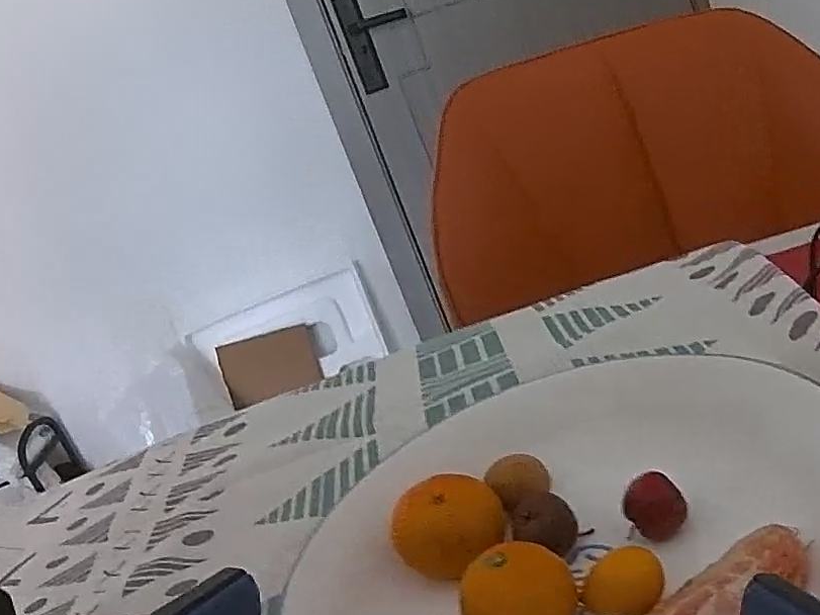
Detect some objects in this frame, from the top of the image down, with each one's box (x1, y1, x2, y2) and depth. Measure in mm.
1. brown cardboard box: [216, 324, 323, 408], 1722 mm
2. brown round fruit: [484, 453, 552, 513], 292 mm
3. red fruit: [622, 471, 689, 542], 255 mm
4. orange fruit: [390, 474, 507, 582], 270 mm
5. brown round fruit: [511, 493, 579, 557], 268 mm

